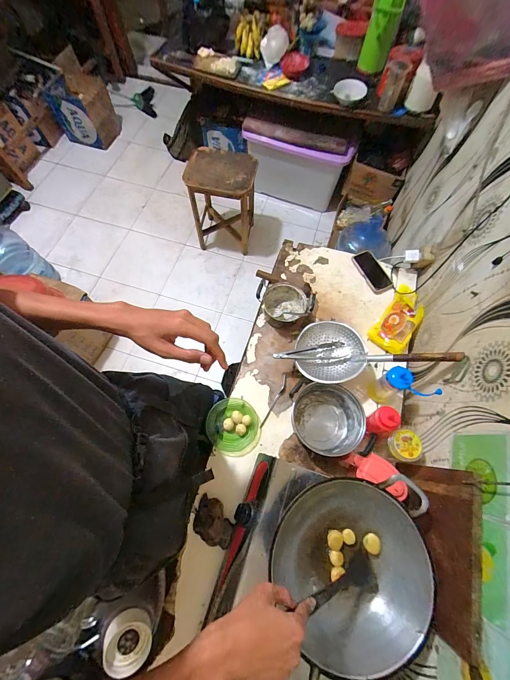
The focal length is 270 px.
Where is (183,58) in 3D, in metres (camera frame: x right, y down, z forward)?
(-0.344, -1.347, 1.316)

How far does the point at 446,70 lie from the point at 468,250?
0.577 meters

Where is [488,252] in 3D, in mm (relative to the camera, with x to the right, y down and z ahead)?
(556, -207, 652)

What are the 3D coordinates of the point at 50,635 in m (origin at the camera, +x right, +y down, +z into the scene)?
(-0.399, 0.575, 0.535)

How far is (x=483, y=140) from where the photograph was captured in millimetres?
798

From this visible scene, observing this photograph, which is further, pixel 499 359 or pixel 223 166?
pixel 223 166

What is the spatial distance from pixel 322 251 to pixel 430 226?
42.0 centimetres

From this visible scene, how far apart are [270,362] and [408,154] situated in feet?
4.449

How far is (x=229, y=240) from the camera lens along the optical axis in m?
1.783

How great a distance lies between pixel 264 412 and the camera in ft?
2.735

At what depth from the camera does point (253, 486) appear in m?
0.696

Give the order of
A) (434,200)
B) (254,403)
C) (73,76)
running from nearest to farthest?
(254,403), (434,200), (73,76)

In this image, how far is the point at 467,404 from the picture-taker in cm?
59.5

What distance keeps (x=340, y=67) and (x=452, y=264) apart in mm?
1087

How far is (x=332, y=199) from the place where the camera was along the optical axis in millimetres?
1778

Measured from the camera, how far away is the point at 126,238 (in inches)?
69.11

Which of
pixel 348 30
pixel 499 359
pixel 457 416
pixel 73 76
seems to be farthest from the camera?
pixel 73 76

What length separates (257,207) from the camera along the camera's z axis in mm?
1869

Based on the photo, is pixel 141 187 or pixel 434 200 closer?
pixel 434 200

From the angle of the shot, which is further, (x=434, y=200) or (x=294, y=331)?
(x=434, y=200)

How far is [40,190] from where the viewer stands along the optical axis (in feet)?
5.698

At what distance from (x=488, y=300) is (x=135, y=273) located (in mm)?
1692

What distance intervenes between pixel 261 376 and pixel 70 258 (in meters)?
1.453
